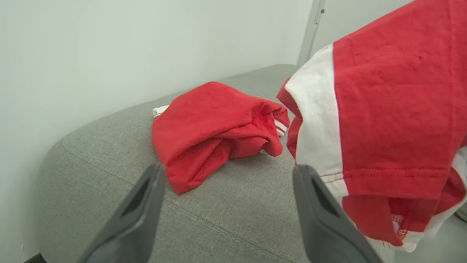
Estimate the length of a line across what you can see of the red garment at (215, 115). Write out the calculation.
Physical size ≈ 11.8 cm
Edge pixels: (203, 85), (232, 158)
Size in the image = √((232 - 203)² + (158 - 85)²) = 79 px
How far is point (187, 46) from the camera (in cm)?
82.9
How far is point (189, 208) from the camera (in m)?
0.418
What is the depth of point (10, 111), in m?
0.489
